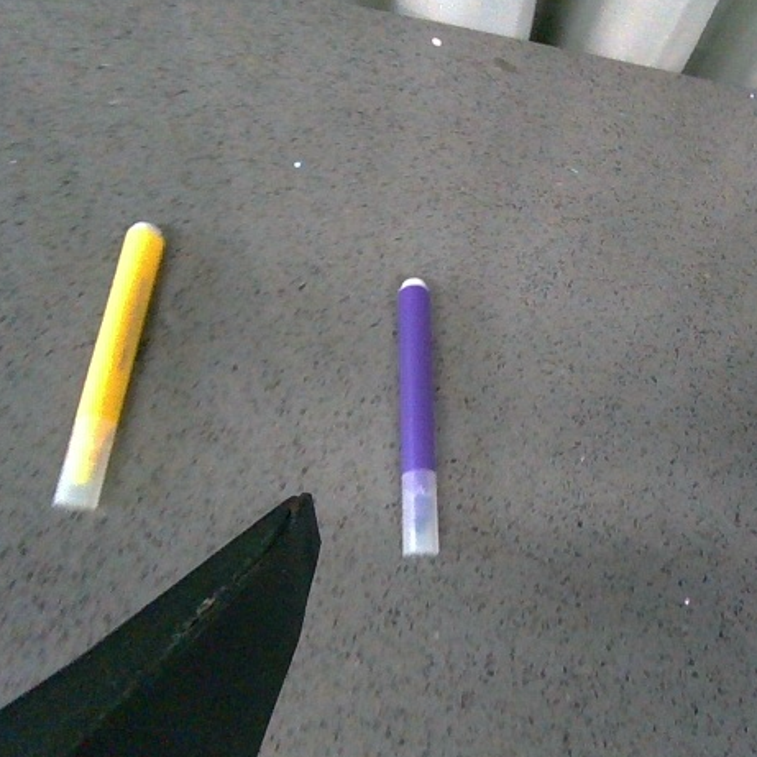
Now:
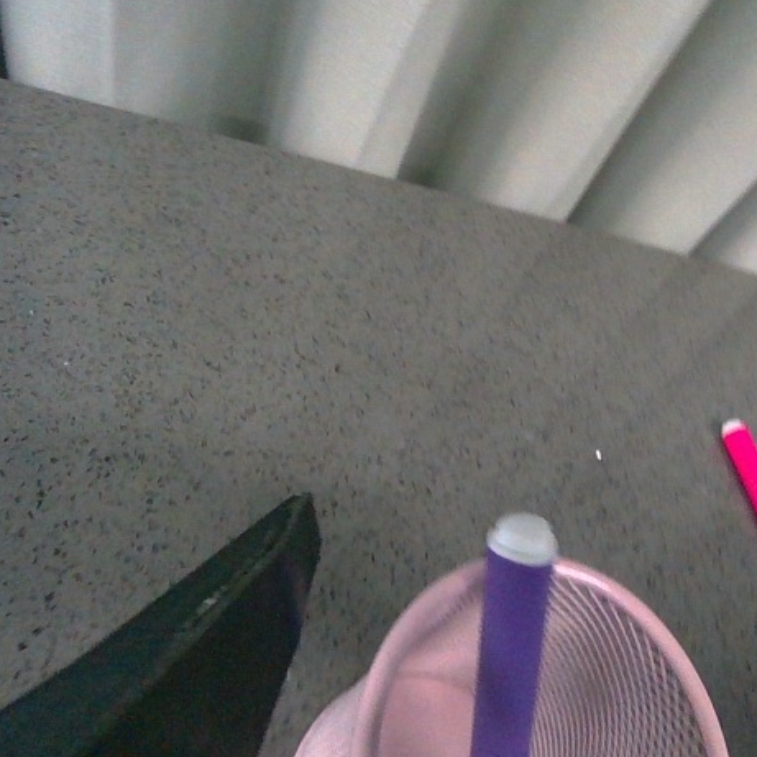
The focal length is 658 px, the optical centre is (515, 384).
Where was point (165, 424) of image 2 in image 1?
[733, 319]
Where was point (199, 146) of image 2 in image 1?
[710, 97]
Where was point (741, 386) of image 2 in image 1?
out of view
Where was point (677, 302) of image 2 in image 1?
out of view
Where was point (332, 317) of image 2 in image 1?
out of view
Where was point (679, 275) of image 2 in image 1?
out of view
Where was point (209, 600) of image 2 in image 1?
on the gripper
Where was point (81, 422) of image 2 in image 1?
[691, 315]
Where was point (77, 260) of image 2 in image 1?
[663, 200]
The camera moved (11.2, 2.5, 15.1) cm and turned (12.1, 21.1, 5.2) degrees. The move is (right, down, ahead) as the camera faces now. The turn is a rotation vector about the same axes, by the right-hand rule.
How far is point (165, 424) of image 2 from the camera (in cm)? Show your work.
Match in image 1: (733, 319)
Lens distortion: small
With the camera's turn undone = (733, 319) rotated by (-12.1, -21.1, -5.2) degrees = (482, 452)
Disparity in x = 482 − 165 = 317 px
Pixels from centre = 482 − 515 = -33 px
Depth = (focal length × move right − pixels from centre × move ahead) / disparity = (658 × 11.2 − (-33) × 15.1) / 317 = (7369.6 − (-498.3)) / 317 = 7867.9 / 317 = 24.8 cm
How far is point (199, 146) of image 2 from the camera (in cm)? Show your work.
Match in image 1: (710, 97)
Lens distortion: small
With the camera's turn undone = (710, 97) rotated by (-12.1, -21.1, -5.2) degrees = (439, 254)
Disparity in x = 439 − 199 = 240 px
Pixels from centre = 439 − 515 = -76 px
Depth = (focal length × move right − pixels from centre × move ahead) / disparity = (658 × 11.2 − (-76) × 15.1) / 240 = (7369.6 − (-1147.6)) / 240 = 8517.2 / 240 = 35.5 cm
